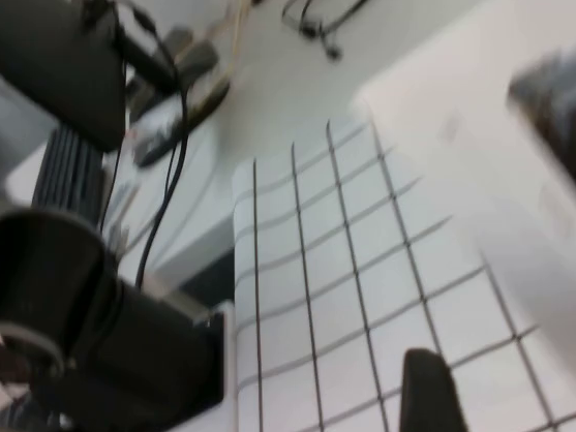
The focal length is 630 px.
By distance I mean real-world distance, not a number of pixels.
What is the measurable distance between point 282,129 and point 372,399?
1.066 feet

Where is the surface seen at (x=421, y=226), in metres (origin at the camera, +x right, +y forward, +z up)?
(0.085, 0.397, -0.007)

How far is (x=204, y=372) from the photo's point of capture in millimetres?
436

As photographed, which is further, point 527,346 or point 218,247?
point 218,247

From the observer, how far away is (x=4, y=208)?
0.372 metres

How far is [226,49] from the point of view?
833 millimetres

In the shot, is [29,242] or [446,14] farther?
[446,14]

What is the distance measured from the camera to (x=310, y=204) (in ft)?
1.615

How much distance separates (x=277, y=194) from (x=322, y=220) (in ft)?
0.247

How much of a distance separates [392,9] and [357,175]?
215 mm

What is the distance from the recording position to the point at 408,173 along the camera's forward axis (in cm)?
43.9

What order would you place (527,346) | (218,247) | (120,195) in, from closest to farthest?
(527,346), (218,247), (120,195)

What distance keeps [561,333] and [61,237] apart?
27.6 centimetres

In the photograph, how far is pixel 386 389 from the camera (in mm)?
338

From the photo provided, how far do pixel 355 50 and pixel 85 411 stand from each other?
396 millimetres

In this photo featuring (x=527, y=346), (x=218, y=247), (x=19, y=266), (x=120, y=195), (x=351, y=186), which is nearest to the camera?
(x=527, y=346)

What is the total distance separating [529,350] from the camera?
0.295 m

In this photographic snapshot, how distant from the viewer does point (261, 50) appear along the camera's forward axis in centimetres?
75.9

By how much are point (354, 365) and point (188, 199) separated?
13.17 inches

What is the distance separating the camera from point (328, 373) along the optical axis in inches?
14.68

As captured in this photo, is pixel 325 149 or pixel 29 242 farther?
pixel 325 149

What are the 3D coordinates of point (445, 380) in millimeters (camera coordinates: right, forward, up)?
(25, 101, -27)

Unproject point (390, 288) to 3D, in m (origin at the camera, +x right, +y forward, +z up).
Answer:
(0.062, 0.380, -0.044)
